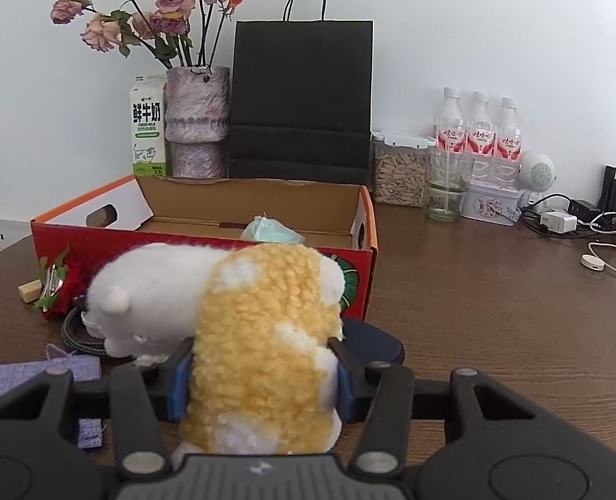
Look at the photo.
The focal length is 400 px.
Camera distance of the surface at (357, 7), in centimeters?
68.1 centimeters.
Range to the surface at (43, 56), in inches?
31.2 inches.
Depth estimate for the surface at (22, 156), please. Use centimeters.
91.0 centimeters.
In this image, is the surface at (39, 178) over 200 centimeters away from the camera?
No.
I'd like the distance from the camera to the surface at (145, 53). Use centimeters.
77.0 centimeters.
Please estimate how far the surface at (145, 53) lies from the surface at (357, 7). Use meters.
0.479 meters.
